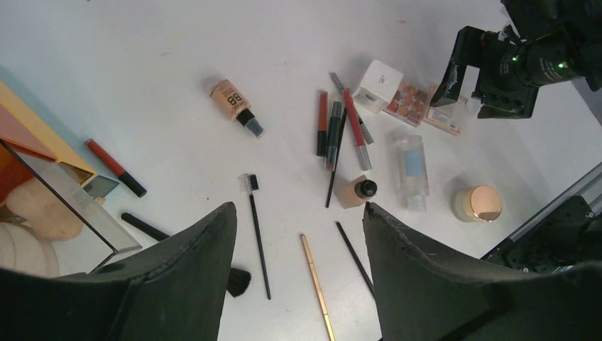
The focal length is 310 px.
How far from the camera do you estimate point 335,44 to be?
0.513 m

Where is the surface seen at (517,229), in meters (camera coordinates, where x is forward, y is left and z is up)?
(0.515, -0.367, -0.099)

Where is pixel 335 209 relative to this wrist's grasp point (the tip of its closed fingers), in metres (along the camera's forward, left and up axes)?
(0.313, -0.051, -0.040)

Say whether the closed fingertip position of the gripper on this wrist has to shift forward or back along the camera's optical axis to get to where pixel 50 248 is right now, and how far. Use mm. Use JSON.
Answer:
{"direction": "forward", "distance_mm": 95}

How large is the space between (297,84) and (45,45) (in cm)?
36.3

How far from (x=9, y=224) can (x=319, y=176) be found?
0.346 m

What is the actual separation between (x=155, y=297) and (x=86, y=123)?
1.486ft

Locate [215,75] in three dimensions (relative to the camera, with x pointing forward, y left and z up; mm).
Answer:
(466, 133, 147)

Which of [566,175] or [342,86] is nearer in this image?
[342,86]

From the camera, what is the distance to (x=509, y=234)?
1.671 feet

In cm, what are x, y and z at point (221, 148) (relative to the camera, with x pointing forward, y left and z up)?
(44.8, 12.0, 3.4)

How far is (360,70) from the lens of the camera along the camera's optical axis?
1.683ft

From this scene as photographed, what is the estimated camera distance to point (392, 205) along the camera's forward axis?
1.576ft

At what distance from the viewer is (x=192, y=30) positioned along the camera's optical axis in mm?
472

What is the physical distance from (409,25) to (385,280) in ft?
1.832

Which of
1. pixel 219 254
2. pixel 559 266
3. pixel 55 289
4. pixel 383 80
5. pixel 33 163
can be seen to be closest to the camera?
pixel 55 289

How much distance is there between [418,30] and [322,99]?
0.776 feet

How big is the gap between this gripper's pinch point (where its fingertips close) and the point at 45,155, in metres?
0.239

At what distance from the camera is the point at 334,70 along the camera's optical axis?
19.86 inches

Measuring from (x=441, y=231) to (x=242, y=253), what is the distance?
0.313 m

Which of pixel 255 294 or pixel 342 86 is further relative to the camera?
pixel 342 86

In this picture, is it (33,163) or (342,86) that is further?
(342,86)

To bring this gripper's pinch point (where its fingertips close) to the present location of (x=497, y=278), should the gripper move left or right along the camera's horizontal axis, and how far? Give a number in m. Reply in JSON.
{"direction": "right", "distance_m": 0.035}

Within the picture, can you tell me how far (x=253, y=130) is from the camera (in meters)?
0.439

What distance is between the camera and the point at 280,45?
0.495 m

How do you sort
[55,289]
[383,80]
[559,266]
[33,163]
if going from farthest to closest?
[559,266]
[383,80]
[33,163]
[55,289]

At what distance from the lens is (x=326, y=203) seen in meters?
0.460
